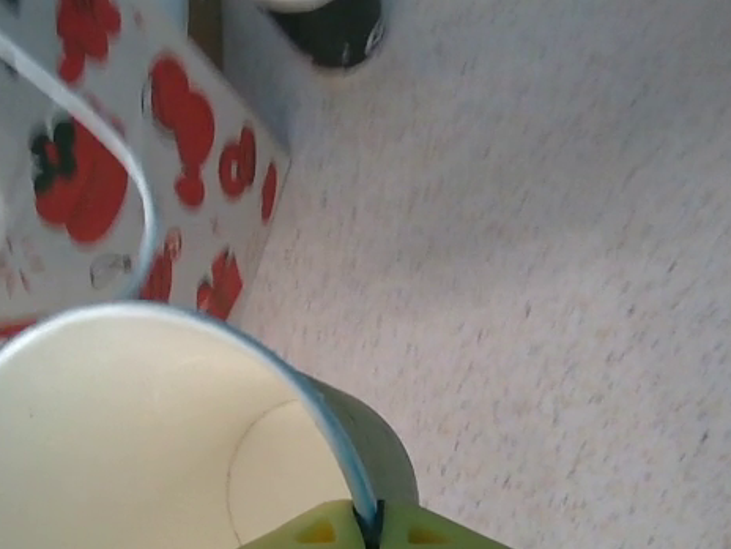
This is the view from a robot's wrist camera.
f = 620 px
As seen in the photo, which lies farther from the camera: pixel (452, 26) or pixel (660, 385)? pixel (452, 26)
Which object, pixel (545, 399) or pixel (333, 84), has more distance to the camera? pixel (333, 84)
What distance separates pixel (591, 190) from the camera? 38.4 cm
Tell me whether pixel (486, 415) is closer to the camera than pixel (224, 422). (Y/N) N
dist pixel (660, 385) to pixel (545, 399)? 6.4 cm
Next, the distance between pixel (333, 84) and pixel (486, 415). 25.1 cm
